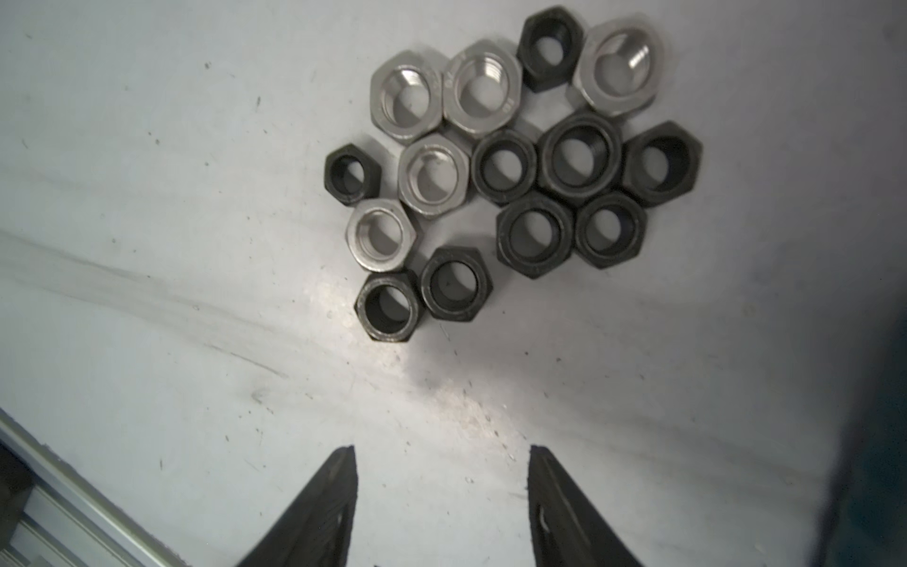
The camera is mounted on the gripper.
Prompt: which direction should the robot hand go, and how much, to face the nuts @ (545,158) straight on
[inches] Roughly is fine. Leave out the unit. Use signs: + is right and up.
Response: 1, 3

